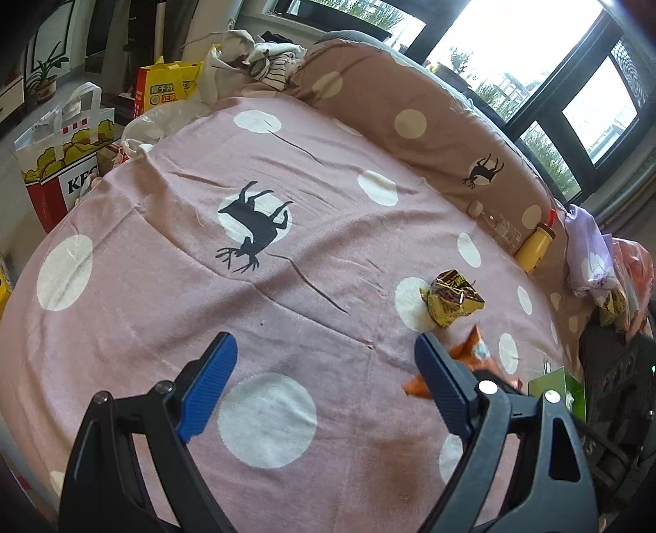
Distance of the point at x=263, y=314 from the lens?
~18.2 cm

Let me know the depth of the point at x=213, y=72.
~34.3 cm

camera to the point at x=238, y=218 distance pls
~21.3 cm

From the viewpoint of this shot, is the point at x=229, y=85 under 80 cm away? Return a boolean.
True

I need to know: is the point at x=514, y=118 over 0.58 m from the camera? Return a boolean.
True

